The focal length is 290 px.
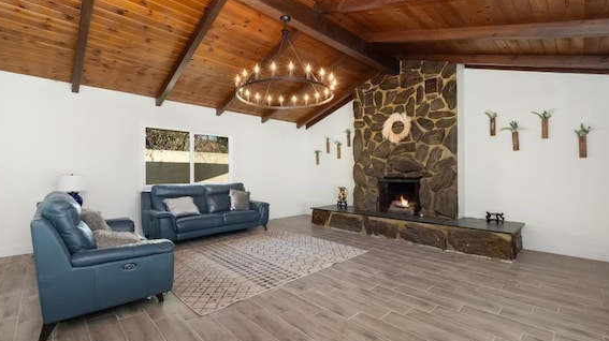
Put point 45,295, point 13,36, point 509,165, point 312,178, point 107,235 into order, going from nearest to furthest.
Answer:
point 45,295 → point 107,235 → point 13,36 → point 509,165 → point 312,178

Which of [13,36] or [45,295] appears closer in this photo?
[45,295]

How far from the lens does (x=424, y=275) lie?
3541 millimetres

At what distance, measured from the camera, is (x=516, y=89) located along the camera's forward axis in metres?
4.80

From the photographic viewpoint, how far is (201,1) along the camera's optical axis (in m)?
3.71

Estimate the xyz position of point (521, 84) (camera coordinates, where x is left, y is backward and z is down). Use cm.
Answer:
(-349, -474, -139)

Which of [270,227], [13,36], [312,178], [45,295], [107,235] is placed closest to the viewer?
[45,295]

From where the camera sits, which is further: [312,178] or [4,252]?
[312,178]

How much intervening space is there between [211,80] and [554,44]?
5.38 meters

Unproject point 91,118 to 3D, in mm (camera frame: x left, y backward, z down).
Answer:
(3718, -4909, -907)

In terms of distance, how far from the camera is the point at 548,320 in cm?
249

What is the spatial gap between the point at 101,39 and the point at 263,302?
4159 mm

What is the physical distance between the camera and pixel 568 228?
4.34 meters

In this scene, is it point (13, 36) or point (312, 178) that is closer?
point (13, 36)

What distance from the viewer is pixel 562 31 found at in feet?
11.0

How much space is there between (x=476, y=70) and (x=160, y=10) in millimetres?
5170

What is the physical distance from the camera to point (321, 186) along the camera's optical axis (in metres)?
7.91

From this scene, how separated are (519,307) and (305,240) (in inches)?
125

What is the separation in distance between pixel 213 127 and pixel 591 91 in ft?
21.7

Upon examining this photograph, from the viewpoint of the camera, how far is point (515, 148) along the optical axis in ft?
15.7

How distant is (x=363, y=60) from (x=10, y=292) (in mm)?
5639

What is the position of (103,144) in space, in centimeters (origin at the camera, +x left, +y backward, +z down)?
(360, -504, -47)

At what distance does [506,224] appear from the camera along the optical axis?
181 inches
